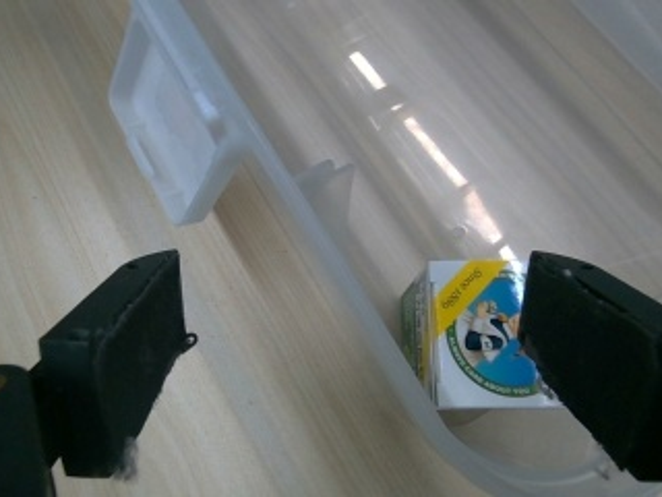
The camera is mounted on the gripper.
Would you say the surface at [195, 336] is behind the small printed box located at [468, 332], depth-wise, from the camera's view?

yes

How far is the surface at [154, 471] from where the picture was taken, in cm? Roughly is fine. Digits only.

19

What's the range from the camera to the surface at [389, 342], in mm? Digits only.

197

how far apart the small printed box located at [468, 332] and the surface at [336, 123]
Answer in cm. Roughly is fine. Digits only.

14

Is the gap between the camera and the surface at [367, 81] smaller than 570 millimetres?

yes

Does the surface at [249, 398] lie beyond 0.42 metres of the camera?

no

